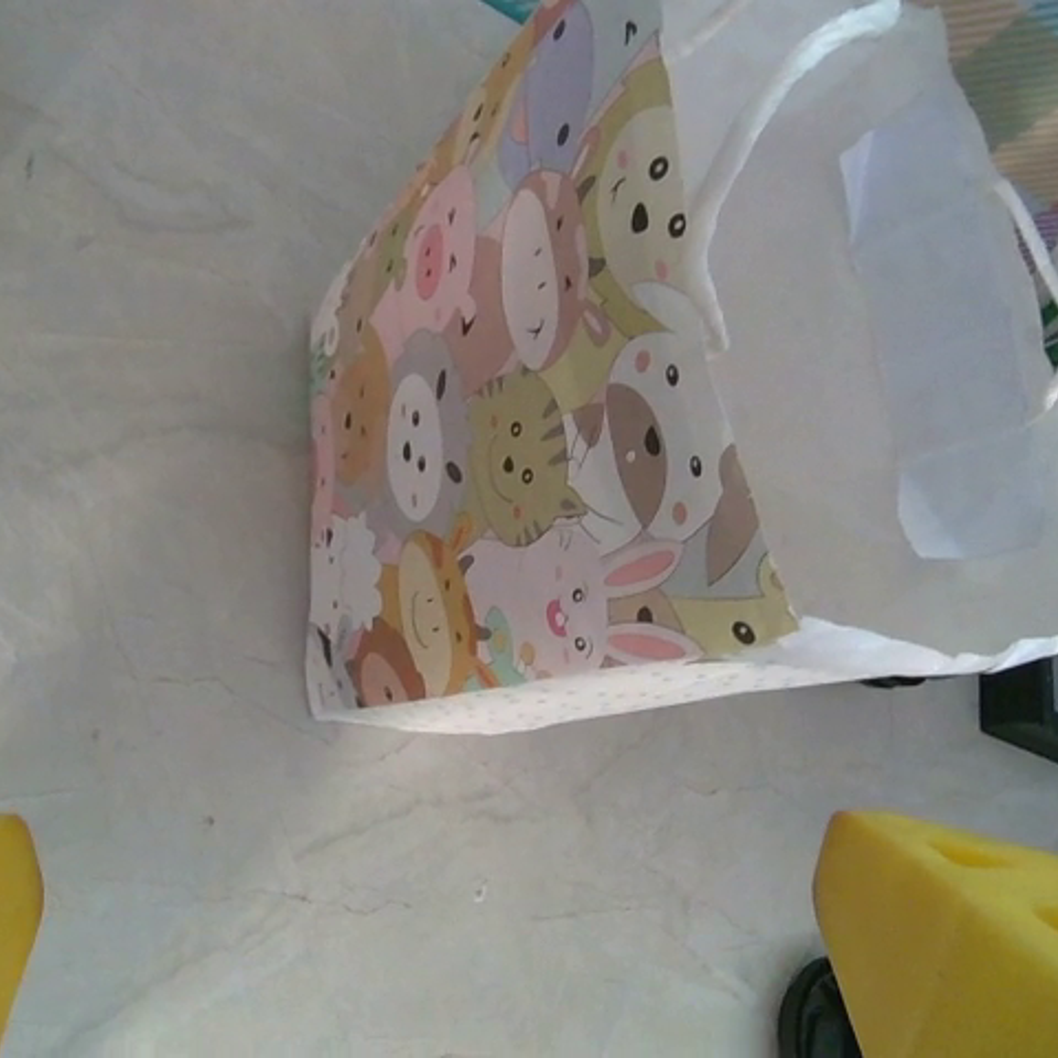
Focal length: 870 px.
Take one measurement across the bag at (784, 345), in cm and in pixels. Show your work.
Physical size ~ 27.0 cm
Opposite edges: (314, 381), (1039, 327)
Apparent size = sqrt((1039 - 314)**2 + (381 - 327)**2) = 727 px
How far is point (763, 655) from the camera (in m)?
0.186
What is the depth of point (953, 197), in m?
0.265
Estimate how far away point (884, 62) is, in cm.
27.6
